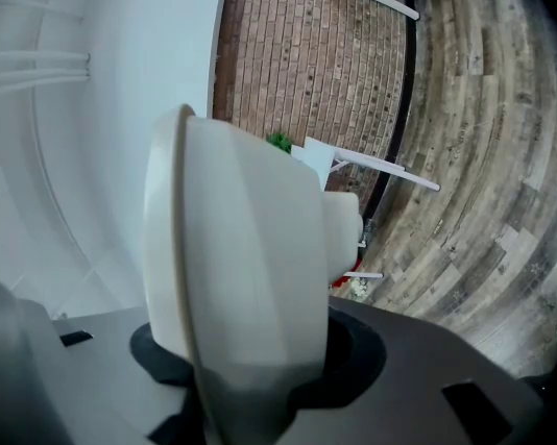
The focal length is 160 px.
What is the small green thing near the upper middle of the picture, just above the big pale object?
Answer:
It looks like the leaves of a small green plant.
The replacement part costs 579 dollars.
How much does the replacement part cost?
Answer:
579 dollars
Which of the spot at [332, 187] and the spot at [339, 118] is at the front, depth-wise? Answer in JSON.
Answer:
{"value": "spot at [339, 118]"}
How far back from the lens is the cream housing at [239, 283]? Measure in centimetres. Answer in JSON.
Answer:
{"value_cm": 4.5}
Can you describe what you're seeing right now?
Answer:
I see a large cream-colored object held close to my camera by dark gripper fingers, in a sideways view of a room with a brick wall, white furniture and a plank floor.
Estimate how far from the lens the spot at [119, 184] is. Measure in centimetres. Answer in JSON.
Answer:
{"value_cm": 107.0}
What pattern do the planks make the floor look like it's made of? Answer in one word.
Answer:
Wood
